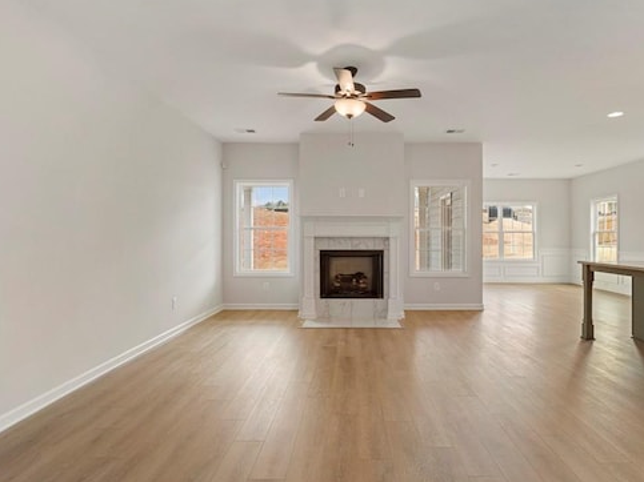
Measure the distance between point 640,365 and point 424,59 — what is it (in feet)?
11.0

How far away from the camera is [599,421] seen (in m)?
2.39

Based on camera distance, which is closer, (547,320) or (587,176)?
(547,320)

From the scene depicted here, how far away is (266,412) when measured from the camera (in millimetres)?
2697

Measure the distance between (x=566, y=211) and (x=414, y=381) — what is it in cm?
884

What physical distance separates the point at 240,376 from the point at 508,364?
2.38 metres

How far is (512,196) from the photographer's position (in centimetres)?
990

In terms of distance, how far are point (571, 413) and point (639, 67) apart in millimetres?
3004

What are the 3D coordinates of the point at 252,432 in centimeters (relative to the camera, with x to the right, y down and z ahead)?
(-40, 113, 242)

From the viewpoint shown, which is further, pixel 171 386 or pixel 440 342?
pixel 440 342

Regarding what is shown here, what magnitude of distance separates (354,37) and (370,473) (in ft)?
9.35

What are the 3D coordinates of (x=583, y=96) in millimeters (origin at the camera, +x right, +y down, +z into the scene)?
(2786, -1542, 4057)

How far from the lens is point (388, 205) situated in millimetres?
5861

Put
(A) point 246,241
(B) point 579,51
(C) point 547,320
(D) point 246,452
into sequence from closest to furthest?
(D) point 246,452 < (B) point 579,51 < (C) point 547,320 < (A) point 246,241

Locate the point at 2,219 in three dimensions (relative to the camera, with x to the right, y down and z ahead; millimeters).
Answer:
(-1902, -134, 2547)

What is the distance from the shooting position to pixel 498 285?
9543 mm

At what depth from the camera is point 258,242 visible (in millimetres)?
6638

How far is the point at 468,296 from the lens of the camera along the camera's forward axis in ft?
20.8

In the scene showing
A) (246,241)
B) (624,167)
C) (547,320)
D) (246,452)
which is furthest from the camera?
(624,167)

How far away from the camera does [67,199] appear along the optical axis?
3.09m

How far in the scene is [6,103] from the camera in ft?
8.41

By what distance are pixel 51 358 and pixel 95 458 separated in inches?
42.5

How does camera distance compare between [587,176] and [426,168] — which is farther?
[587,176]
